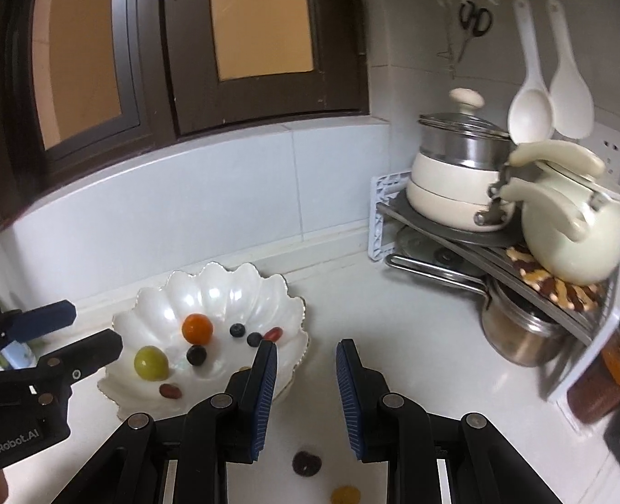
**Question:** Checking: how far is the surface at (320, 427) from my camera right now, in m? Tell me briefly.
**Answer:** The surface at (320, 427) is at a depth of 0.266 metres.

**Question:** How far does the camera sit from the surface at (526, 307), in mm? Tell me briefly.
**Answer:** In this image, the depth of the surface at (526, 307) is roughly 260 millimetres.

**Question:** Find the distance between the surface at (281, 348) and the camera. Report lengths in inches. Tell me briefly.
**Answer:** Relative to the camera, the surface at (281, 348) sits at a depth of 13.5 inches.

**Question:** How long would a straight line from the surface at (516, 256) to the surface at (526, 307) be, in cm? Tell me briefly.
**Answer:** The 3D distance between the surface at (516, 256) and the surface at (526, 307) comes to 6.7 centimetres.

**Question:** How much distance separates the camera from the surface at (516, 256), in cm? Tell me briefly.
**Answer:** Along the camera's viewing axis, the surface at (516, 256) is 28.7 centimetres out.

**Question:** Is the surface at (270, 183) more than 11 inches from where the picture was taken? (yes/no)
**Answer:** yes

